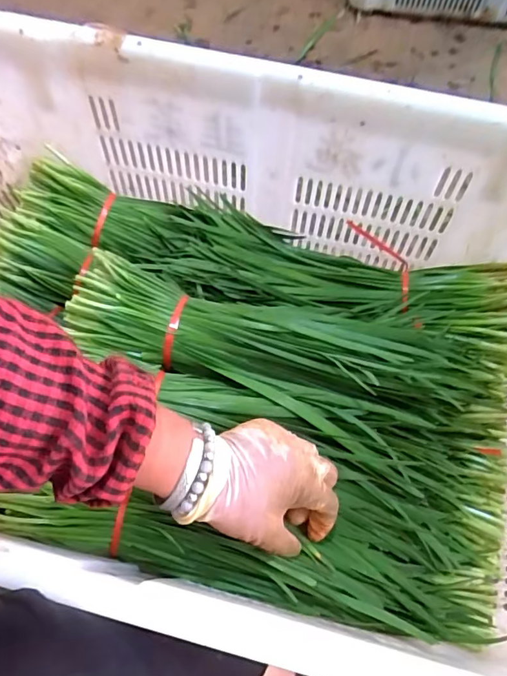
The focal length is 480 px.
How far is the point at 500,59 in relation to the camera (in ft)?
3.734

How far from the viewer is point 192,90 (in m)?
0.512

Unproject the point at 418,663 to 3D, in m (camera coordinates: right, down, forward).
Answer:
(0.089, 0.175, 0.246)

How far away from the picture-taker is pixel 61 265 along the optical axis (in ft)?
1.796

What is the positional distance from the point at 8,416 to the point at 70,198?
1.311ft

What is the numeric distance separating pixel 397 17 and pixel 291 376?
1134 mm

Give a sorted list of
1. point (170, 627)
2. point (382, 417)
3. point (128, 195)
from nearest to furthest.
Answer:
point (170, 627)
point (382, 417)
point (128, 195)

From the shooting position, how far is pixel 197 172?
0.597m

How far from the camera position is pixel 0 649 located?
0.645 feet

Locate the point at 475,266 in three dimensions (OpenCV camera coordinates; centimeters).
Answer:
(26.5, -8.3, 58.6)

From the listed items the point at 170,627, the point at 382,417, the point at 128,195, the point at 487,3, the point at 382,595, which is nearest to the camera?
the point at 170,627

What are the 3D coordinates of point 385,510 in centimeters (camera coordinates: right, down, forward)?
(11.3, 14.9, 40.4)

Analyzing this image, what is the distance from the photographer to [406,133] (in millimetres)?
482

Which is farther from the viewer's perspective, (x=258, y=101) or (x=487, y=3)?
(x=487, y=3)

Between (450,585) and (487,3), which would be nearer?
(450,585)

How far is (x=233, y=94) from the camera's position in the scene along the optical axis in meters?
0.500

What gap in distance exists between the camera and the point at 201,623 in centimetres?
25.3

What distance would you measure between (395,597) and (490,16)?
1.297 metres

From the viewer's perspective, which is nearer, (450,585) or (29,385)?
(29,385)

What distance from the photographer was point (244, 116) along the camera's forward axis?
1.700ft

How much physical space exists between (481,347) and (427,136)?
21.3cm

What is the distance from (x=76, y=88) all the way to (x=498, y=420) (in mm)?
554

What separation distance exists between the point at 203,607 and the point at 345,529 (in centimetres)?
18.9
